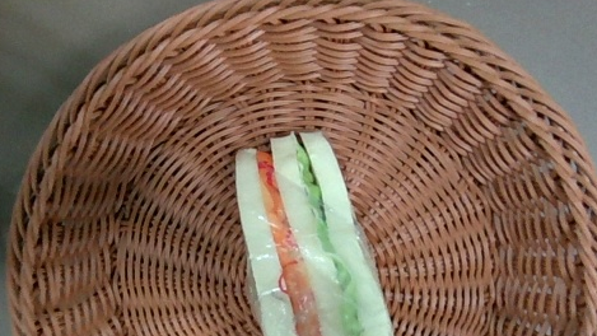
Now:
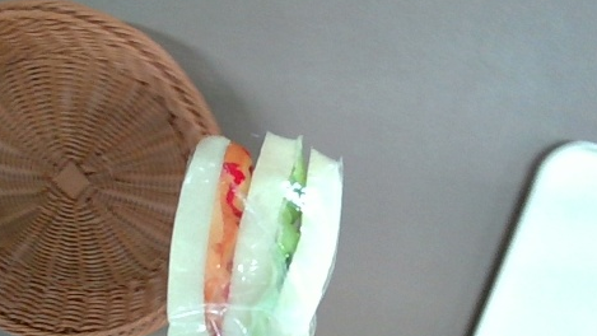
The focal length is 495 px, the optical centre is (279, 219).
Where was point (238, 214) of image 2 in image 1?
moved
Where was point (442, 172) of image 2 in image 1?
out of view
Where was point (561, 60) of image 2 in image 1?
out of view
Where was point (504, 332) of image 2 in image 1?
out of view
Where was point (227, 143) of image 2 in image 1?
moved
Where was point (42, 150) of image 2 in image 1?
hidden
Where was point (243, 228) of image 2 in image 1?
moved
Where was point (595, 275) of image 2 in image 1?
out of view
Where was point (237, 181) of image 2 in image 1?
moved
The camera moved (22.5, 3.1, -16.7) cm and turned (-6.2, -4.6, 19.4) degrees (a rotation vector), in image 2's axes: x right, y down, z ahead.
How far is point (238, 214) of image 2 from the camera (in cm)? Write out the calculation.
Same point in image 1: it moved, so can't triangulate
Depth by eye ≈ 14.1 cm
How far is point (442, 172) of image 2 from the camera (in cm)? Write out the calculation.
Same point in image 1: out of view, so can't triangulate
Depth by eye ≈ 44.3 cm
